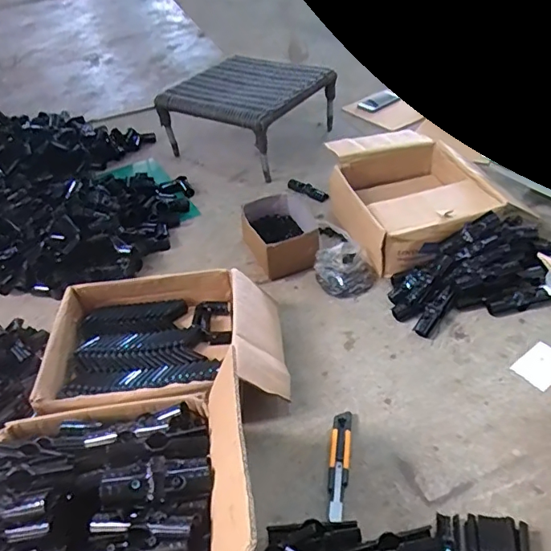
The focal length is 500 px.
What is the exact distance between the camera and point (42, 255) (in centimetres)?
115.8

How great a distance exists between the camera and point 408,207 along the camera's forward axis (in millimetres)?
1112

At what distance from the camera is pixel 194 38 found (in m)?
2.655

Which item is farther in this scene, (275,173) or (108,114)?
(108,114)

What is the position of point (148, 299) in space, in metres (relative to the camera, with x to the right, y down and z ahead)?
(-0.257, 0.049, 1.011)

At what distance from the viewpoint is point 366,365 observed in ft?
3.121

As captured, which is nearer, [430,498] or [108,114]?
[430,498]

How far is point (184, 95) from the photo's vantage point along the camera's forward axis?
150.1 centimetres

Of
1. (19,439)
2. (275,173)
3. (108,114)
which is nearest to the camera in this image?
(19,439)

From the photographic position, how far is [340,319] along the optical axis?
3.419 ft

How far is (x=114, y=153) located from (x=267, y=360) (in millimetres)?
1081

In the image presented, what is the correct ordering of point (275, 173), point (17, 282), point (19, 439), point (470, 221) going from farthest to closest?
point (275, 173), point (17, 282), point (470, 221), point (19, 439)

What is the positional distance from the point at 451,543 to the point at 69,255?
3.175ft

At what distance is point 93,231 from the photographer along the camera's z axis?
1198mm

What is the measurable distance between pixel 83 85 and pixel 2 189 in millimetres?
924

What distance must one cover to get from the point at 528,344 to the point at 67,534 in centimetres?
82.8

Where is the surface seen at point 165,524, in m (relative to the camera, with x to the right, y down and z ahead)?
(-0.130, 0.294, 0.592)

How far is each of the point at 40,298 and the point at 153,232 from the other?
31.3 cm

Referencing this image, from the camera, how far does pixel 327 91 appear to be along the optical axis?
5.201 ft

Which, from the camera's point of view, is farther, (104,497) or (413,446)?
(413,446)

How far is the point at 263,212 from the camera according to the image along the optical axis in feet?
4.147

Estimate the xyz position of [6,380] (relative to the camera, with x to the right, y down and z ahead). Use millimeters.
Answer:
(-489, 190, 909)

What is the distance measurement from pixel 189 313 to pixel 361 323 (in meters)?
0.349
